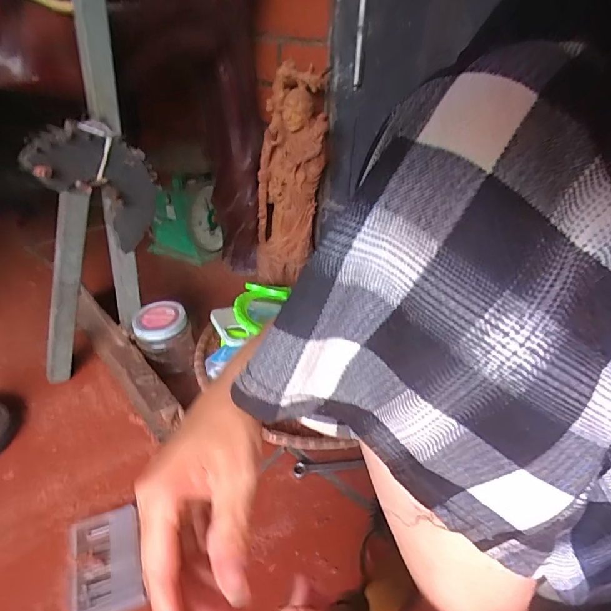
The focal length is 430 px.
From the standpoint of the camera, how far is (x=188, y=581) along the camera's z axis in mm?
245

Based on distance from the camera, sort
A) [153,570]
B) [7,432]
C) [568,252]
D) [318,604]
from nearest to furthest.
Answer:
[568,252] → [153,570] → [318,604] → [7,432]

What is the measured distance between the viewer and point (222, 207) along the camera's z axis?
0.80 metres

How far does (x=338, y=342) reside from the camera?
0.19m

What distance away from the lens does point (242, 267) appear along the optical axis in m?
0.88

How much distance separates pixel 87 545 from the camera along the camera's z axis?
42.1cm

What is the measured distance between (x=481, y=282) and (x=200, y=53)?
0.60 meters

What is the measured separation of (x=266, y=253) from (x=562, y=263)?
643mm

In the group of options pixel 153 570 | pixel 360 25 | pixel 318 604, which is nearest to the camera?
pixel 153 570

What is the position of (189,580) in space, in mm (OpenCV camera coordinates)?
(-66, 157, 246)

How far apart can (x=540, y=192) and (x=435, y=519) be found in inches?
6.57

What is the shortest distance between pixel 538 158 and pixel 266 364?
12.8cm

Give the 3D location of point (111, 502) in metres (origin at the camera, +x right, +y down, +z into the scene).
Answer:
(-0.209, 0.212, 0.465)

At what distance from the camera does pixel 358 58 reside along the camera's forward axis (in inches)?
24.73

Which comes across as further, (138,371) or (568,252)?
(138,371)

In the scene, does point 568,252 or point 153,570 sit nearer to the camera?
point 568,252

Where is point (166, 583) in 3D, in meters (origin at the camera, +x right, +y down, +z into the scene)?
(-0.070, 0.141, 0.219)

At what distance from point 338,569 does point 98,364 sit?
0.42 m

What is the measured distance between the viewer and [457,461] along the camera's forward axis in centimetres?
20.1

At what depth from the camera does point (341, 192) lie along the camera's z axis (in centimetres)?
75.7

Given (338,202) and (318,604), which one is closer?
(318,604)

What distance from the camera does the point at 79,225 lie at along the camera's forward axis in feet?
1.62

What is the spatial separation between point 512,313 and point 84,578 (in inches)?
17.47
